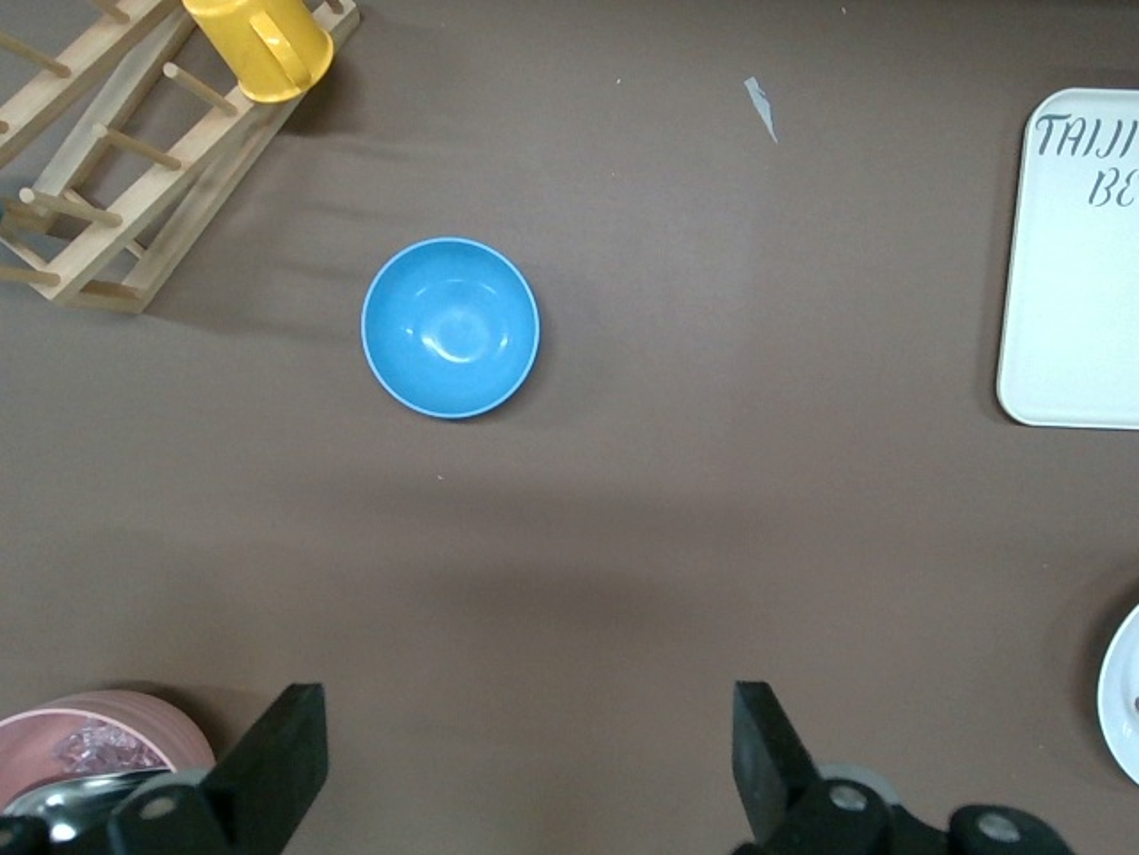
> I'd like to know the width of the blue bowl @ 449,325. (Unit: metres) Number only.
0.134
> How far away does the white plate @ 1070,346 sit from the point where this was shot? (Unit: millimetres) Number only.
560
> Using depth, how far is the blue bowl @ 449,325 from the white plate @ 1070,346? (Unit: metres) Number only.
0.508
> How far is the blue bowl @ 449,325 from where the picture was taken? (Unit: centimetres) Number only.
55.5
